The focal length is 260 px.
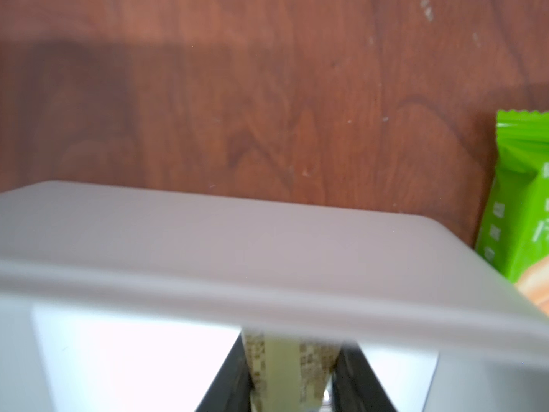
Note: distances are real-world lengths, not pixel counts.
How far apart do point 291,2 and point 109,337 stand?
15.0 cm

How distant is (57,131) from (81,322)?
0.08 metres

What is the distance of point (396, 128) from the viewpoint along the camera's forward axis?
3.48 inches

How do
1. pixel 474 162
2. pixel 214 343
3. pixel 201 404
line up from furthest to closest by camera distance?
pixel 214 343, pixel 474 162, pixel 201 404

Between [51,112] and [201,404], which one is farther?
[51,112]

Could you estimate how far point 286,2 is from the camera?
0.08m

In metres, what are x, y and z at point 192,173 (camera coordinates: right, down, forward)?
(-0.031, -0.012, 0.102)

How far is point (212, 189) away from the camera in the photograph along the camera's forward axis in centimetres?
10.3

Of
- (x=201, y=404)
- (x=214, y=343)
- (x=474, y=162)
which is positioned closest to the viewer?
(x=201, y=404)

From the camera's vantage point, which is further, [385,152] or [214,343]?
[214,343]

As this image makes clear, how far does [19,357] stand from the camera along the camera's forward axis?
137 millimetres

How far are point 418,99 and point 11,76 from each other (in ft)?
0.47

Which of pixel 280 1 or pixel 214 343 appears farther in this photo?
pixel 214 343

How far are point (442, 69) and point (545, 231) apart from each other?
6.2 centimetres

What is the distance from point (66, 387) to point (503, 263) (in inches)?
7.96

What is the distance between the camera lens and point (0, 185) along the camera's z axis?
11.1 cm

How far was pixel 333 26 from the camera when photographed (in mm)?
81

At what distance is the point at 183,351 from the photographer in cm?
12.6

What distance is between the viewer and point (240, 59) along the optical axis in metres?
0.09

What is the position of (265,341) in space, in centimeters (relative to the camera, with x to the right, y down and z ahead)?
(-0.2, 3.6, 7.6)

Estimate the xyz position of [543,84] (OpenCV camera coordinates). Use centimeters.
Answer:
(9.3, -3.9, 7.8)

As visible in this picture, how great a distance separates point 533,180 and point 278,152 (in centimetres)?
8.5

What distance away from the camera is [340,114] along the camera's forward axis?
8.9 cm
